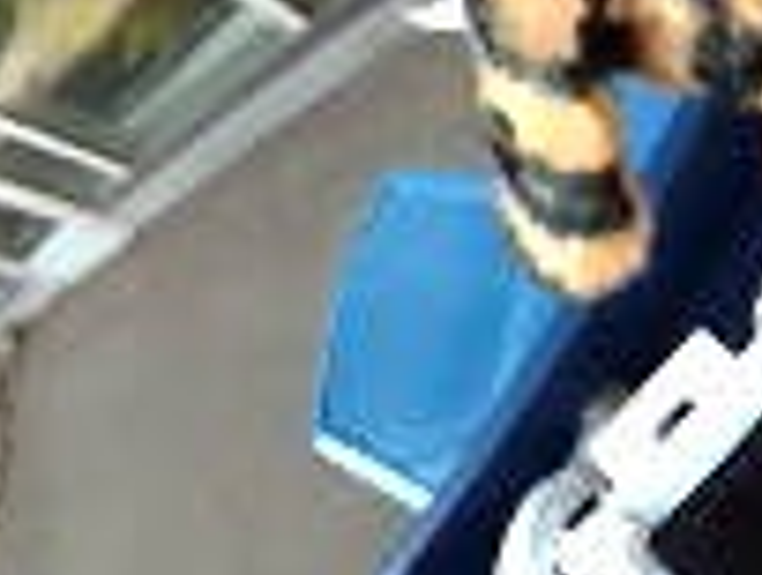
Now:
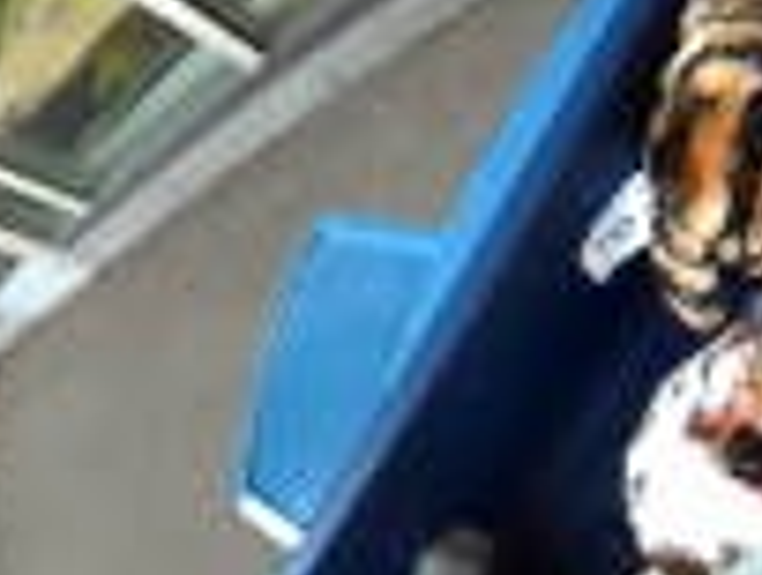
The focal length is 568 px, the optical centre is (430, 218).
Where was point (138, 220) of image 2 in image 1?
[179, 182]
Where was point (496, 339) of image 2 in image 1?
[668, 220]
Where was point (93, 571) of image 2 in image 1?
[136, 526]
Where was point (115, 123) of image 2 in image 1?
[153, 86]
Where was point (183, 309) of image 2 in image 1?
[224, 268]
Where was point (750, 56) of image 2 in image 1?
moved
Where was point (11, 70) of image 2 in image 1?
[32, 38]
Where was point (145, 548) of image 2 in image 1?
[191, 501]
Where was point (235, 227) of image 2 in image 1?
[275, 187]
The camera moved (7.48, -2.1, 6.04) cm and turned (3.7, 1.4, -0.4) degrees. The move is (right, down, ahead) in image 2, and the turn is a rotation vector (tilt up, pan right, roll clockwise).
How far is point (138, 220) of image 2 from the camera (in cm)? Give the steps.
Same point in image 1: (179, 182)
Lens distortion: too large to triangulate
Estimated depth ≈ 211.2 cm
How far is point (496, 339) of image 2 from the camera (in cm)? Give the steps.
Same point in image 1: (668, 220)
Lens distortion: too large to triangulate
Estimated depth ≈ 17.2 cm
